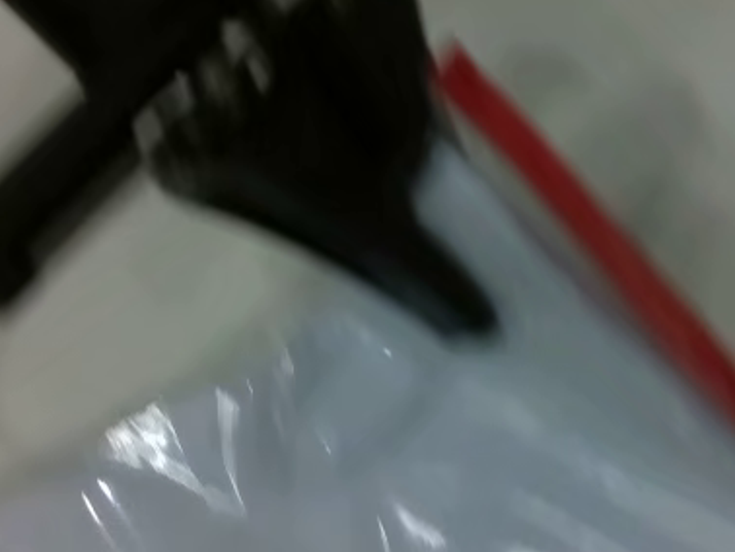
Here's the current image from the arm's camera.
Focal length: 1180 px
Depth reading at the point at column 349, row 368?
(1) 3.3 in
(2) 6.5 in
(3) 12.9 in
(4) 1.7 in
3
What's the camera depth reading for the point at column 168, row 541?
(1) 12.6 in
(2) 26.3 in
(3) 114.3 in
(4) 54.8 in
1
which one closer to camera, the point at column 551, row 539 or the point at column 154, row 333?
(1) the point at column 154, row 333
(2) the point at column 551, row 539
2
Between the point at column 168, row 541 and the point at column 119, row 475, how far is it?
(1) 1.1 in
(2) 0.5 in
1
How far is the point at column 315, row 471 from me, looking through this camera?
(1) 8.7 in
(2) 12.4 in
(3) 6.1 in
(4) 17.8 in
2
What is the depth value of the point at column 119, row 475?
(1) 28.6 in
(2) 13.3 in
2
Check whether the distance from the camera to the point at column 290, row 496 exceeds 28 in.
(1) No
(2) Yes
1
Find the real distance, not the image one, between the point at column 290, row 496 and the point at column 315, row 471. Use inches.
0.4 in
